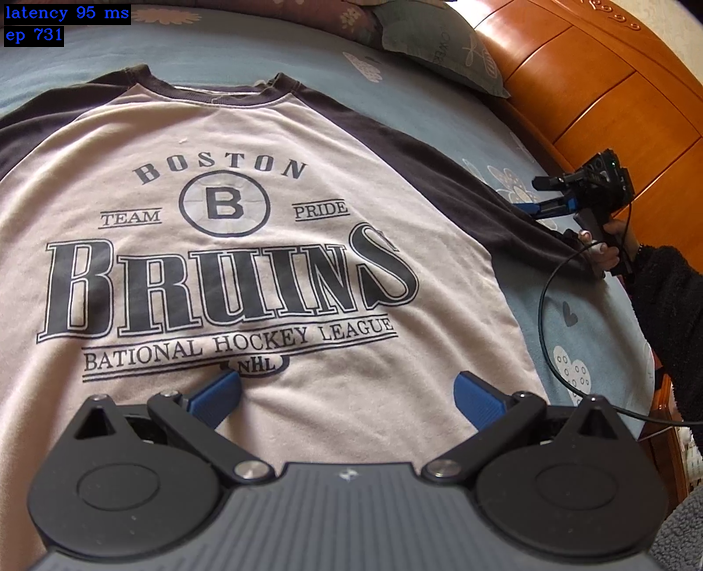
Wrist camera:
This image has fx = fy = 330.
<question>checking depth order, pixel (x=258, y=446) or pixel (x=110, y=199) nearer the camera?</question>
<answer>pixel (x=258, y=446)</answer>
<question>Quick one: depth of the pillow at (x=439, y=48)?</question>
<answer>about 0.616 metres</answer>
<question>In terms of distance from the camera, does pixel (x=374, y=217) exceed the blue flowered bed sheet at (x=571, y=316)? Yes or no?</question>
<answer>no</answer>
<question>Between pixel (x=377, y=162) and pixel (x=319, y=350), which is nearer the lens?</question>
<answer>pixel (x=319, y=350)</answer>
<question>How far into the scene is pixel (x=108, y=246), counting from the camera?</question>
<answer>about 0.146 metres</answer>
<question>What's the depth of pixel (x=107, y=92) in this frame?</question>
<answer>about 0.192 metres</answer>
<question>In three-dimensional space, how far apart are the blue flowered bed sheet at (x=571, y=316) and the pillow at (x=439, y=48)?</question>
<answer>about 0.699 metres</answer>
